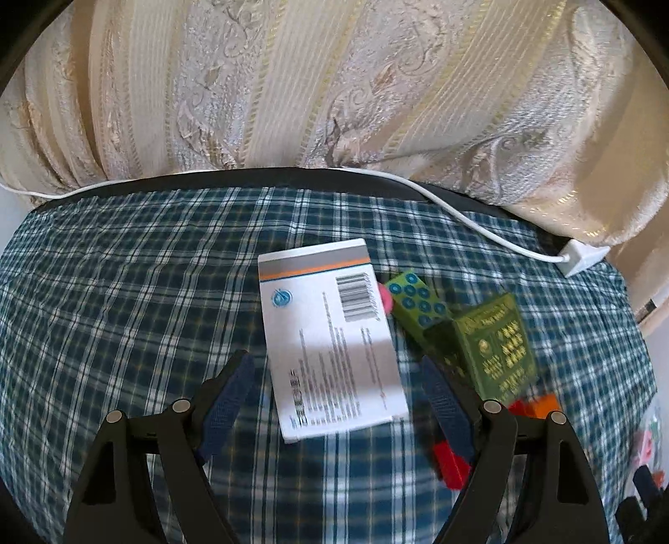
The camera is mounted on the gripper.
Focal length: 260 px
What depth does the camera see the green box located at [495, 347] at? A rough figure will do. -> 12 centimetres
In this image, which is closer: the white carton located at [330, 339] or the green studded brick located at [412, 301]? -> the white carton
Give me the range from the camera to the red brick located at [449, 460]. A rough figure will do. -> 10 centimetres
I'm checking: the point at [325, 398] further than 7 centimetres from the camera? (Y/N) -> Y
Which object, the point at [487, 343] or the point at [337, 95], has more distance to the camera? -> the point at [337, 95]
